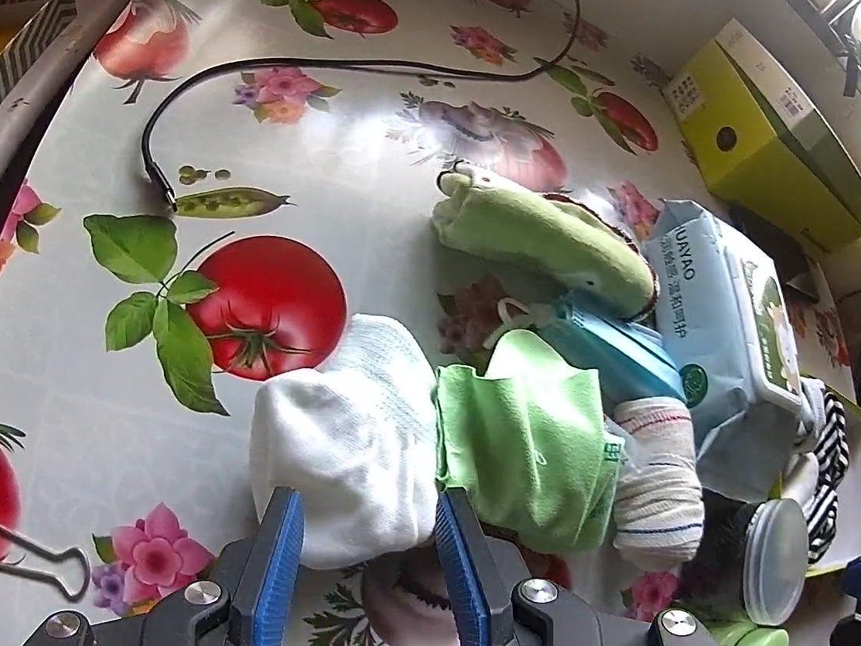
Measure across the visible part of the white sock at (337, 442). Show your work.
True size: about 6.4 cm
Opposite edges: (250, 442), (436, 442)
Apparent size = 436 - 250 = 186 px
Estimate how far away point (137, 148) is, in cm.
20.0
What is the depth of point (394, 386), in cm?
15.8
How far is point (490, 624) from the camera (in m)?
0.072
